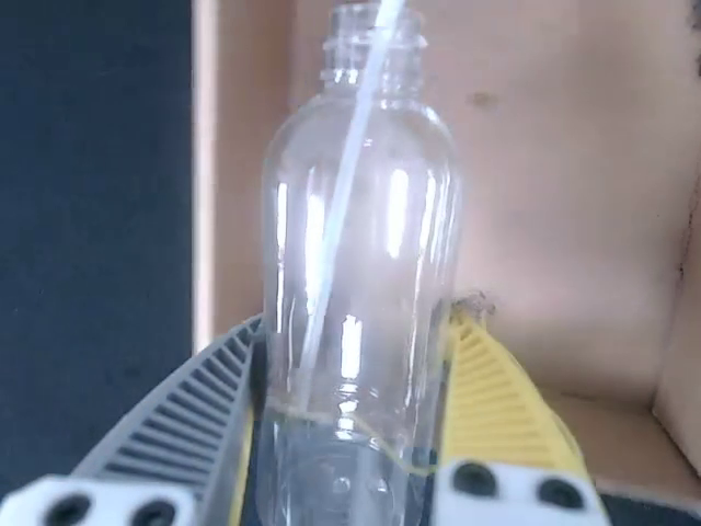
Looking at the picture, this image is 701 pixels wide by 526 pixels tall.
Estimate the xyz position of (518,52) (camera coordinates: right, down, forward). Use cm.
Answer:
(6.5, -7.4, 17.9)

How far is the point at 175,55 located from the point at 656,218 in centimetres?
21.1

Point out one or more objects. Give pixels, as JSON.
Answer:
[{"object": "clear bottle", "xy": [362, 219]}]

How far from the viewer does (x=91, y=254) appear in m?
0.258

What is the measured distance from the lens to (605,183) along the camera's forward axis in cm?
17.4

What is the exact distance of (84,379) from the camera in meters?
0.266

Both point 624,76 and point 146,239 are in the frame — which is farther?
point 146,239

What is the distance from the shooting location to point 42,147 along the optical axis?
0.856ft

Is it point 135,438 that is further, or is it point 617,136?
point 617,136

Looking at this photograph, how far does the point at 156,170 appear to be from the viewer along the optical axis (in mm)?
243

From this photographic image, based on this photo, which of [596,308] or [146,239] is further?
[146,239]

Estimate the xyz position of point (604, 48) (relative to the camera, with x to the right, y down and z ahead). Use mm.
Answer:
(91, -72, 170)

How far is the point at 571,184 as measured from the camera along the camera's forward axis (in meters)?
0.177

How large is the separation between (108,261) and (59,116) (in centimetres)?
7.8

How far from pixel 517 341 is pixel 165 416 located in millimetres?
132

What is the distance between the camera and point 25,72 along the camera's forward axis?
10.16 inches

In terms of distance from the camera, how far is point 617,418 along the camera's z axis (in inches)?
7.06

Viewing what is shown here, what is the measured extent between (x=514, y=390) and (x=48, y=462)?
27.7 centimetres
